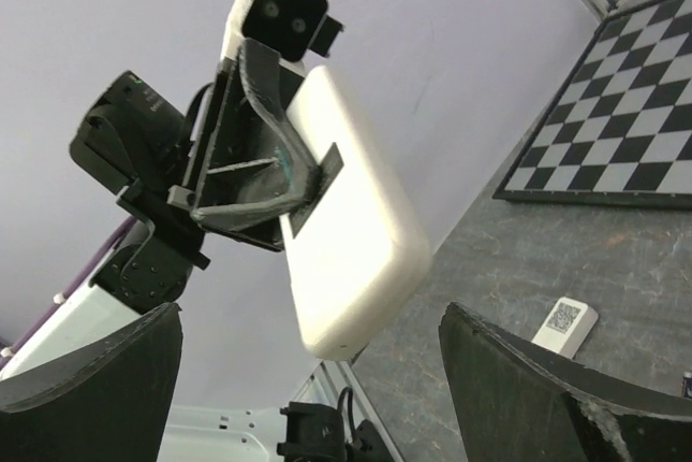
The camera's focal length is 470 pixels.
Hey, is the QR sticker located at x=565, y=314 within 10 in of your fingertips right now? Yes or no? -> no
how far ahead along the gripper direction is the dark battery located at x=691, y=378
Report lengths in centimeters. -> about 6.6 cm
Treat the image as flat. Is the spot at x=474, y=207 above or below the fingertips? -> above
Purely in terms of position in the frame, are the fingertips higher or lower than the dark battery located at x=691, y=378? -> higher
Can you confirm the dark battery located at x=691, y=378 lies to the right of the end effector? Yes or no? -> yes
